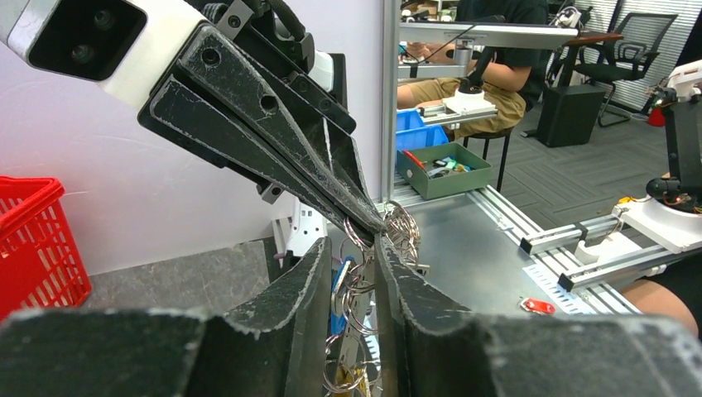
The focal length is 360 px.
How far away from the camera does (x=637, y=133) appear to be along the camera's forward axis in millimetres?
3230

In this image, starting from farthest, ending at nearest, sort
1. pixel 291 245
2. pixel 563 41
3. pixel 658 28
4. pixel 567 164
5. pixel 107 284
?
pixel 658 28 > pixel 567 164 > pixel 563 41 > pixel 107 284 > pixel 291 245

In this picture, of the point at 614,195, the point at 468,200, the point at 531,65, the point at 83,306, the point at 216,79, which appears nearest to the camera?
the point at 216,79

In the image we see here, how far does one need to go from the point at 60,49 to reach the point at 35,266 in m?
0.591

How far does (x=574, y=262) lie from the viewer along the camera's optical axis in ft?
2.415

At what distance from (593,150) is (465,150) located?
2561 millimetres

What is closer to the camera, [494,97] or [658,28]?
[494,97]

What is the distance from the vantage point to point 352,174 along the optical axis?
0.674ft

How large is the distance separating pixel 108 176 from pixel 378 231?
732 mm

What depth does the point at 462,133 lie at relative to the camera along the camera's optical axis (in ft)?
5.229

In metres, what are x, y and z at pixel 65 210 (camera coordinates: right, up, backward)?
(-0.582, -0.022, -0.708)

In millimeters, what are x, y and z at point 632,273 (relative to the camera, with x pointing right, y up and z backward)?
(548, -147, -702)

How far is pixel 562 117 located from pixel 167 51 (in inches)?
130.80

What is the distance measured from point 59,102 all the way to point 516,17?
4.869ft

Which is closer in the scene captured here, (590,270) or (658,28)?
(590,270)

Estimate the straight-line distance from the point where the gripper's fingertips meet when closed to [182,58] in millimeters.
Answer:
114

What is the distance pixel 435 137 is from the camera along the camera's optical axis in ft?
3.498

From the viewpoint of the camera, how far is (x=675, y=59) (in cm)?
315.6

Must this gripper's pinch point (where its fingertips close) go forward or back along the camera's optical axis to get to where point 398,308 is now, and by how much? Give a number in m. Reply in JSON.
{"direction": "back", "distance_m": 0.070}

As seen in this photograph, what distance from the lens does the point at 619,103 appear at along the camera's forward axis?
3651 mm

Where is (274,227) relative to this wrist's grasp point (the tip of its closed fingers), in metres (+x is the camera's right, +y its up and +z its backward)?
(-0.195, -0.050, -0.707)

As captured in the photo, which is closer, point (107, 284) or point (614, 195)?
point (107, 284)

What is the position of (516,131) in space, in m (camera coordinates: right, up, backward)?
(1.492, 0.629, -3.318)

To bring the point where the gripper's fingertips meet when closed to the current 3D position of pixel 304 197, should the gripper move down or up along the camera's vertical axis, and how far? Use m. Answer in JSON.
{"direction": "up", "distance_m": 0.020}

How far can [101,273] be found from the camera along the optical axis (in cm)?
74.2

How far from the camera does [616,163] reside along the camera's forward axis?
9.088ft

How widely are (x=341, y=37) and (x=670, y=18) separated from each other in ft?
12.688
